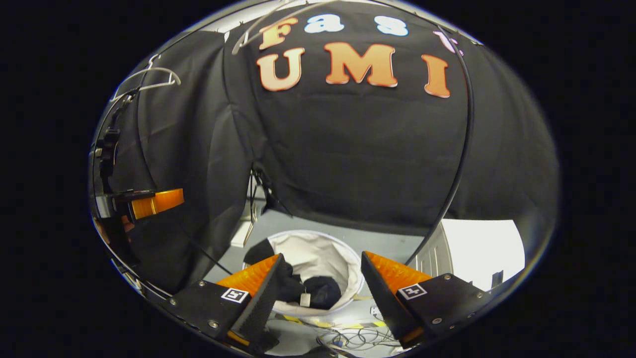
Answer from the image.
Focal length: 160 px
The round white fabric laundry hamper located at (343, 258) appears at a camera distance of 566 millimetres.
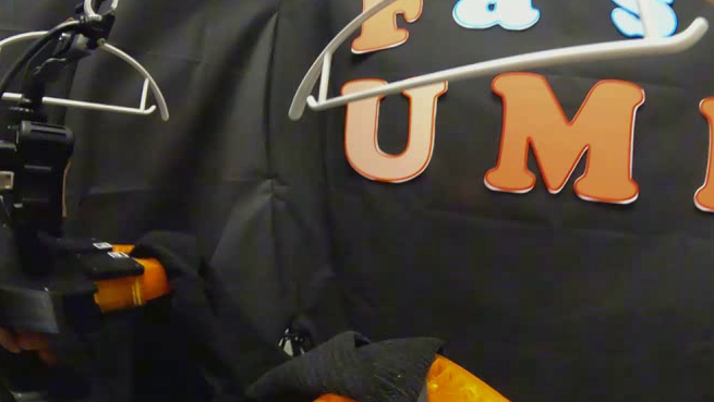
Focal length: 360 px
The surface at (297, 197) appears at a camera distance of 1120 millimetres.
